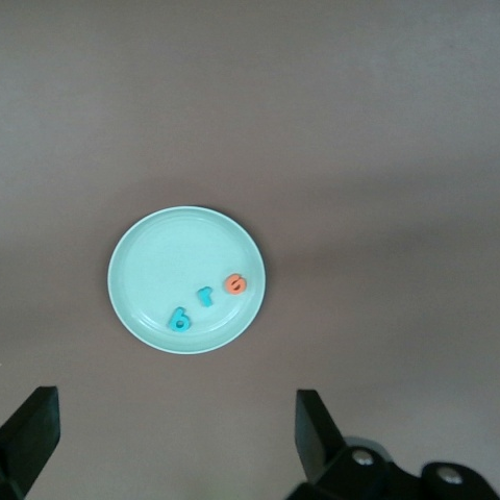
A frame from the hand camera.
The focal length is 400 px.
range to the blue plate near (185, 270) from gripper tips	37 cm
